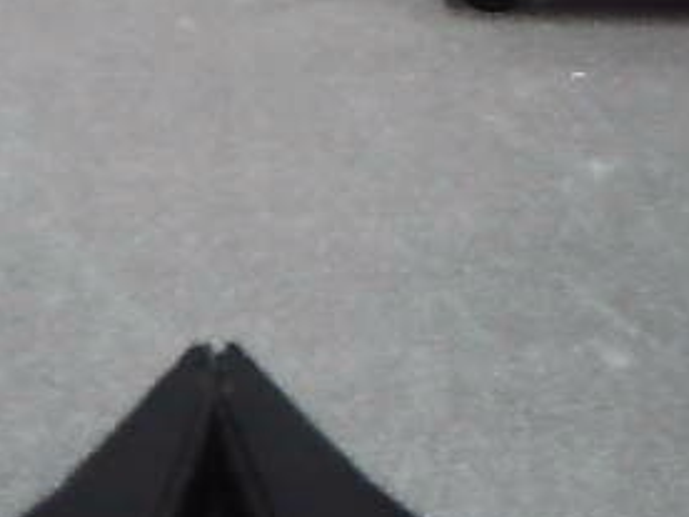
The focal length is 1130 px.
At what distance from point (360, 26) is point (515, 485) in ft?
0.653

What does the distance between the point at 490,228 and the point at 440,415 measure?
7.3 centimetres

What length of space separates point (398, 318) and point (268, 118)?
0.093 meters

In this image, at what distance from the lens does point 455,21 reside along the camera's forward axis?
0.413 m

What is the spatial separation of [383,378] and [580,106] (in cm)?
14.4

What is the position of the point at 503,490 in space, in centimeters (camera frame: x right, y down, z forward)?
(3.4, 5.0, 25.8)

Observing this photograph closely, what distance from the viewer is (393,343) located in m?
0.287

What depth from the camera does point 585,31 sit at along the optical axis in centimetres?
41.6

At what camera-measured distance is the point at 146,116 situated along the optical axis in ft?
1.148

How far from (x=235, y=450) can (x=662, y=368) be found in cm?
20.6

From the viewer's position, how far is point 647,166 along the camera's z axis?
0.355 m

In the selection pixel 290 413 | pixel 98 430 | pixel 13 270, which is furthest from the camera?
pixel 13 270

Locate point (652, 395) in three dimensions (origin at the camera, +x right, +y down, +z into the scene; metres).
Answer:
(0.072, 0.032, 0.285)

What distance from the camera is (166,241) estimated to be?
1.004 ft

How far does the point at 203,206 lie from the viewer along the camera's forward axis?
1.049 ft

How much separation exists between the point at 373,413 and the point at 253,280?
0.168 feet

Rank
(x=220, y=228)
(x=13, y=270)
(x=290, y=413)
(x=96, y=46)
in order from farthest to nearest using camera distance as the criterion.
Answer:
(x=96, y=46), (x=220, y=228), (x=13, y=270), (x=290, y=413)

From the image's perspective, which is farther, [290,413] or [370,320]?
[370,320]

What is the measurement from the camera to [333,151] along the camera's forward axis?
34.6 cm

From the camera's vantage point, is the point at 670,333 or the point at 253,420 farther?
the point at 670,333

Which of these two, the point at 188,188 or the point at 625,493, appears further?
the point at 188,188

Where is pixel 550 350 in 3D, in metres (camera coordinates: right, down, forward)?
(0.050, 0.022, 0.292)

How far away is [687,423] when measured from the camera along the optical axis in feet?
0.916
